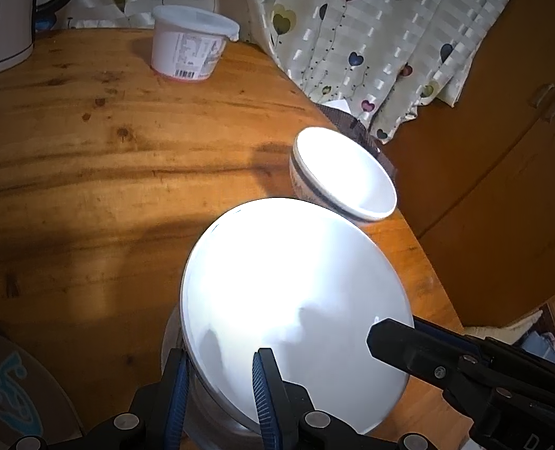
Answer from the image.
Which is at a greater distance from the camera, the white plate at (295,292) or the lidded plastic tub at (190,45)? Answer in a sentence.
The lidded plastic tub is the more distant one.
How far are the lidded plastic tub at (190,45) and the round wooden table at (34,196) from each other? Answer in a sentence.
It's about 26.7 cm.
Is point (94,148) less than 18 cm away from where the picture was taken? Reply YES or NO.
NO.
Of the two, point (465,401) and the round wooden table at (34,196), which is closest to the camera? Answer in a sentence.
It looks like point (465,401) is nearer.
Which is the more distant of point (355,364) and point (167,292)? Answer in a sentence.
That's point (167,292).
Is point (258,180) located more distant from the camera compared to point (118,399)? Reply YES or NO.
YES.
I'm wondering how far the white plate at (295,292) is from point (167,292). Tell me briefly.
Just about 9.1 cm.
